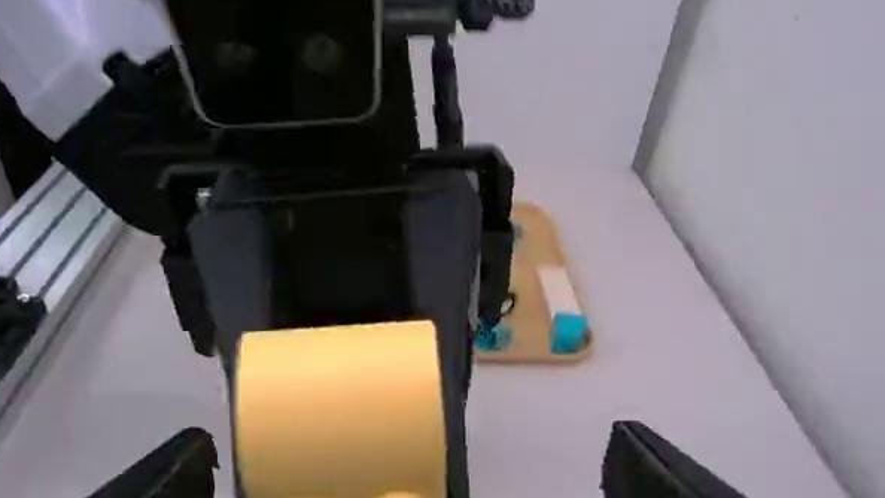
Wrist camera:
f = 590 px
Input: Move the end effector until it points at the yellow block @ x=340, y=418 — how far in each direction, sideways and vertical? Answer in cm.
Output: Left by 1.1 centimetres, up by 1.2 centimetres
